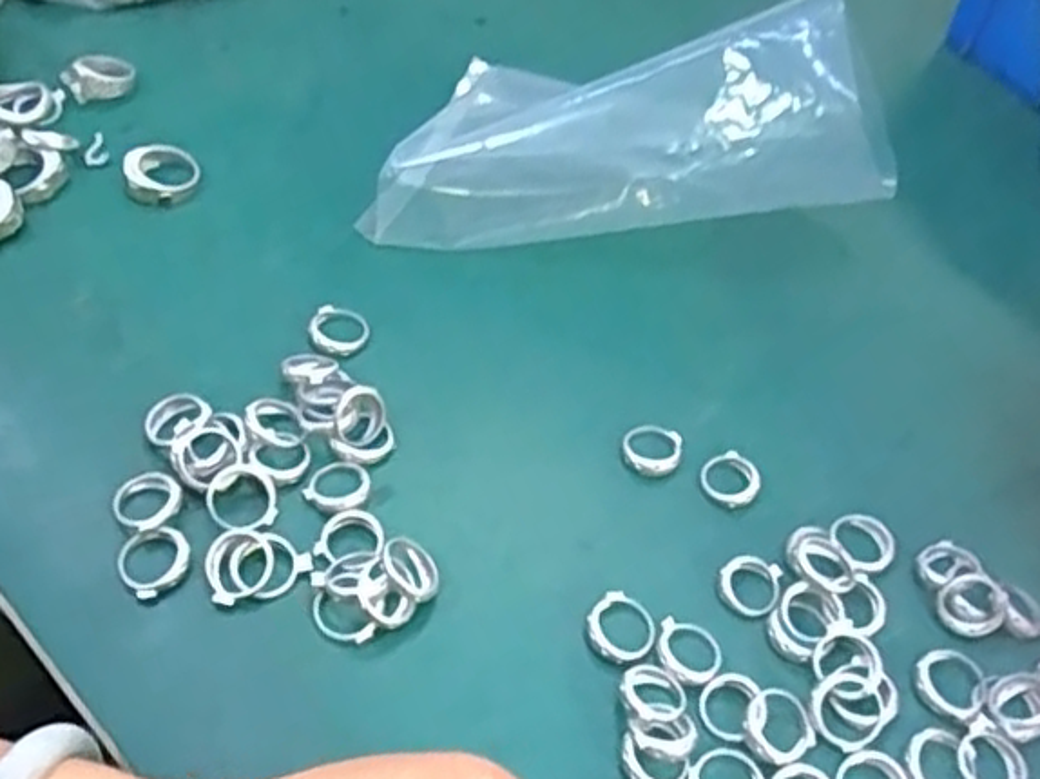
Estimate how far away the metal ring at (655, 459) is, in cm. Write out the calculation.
Edge pixels: (620, 450), (683, 450)
Physical size ≈ 2.2 cm
Size in the image = 683 - 620 = 63 px
Focal length ≈ 1060 px
Depth = focal length · physical size / size in the image = 1060 · 2.2 / 63 = 37.0 cm
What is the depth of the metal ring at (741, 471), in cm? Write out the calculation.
Edge pixels: (699, 479), (762, 480)
Physical size ≈ 2.2 cm
Size in the image = √((762 - 699)² + (480 - 479)²) = 63 px
Depth = focal length · physical size / size in the image = 1060 · 2.2 / 63 = 37.0 cm
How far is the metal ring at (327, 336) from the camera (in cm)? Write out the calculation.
Edge pixels: (306, 330), (370, 330)
Physical size ≈ 2.4 cm
Size in the image = 370 - 306 = 64 px
Depth = focal length · physical size / size in the image = 1060 · 2.4 / 64 = 39.8 cm
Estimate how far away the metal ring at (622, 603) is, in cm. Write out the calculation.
Edge pixels: (621, 591), (621, 665)
Physical size ≈ 2.3 cm
Size in the image = 665 - 591 = 74 px
Depth = focal length · physical size / size in the image = 1060 · 2.3 / 74 = 32.9 cm
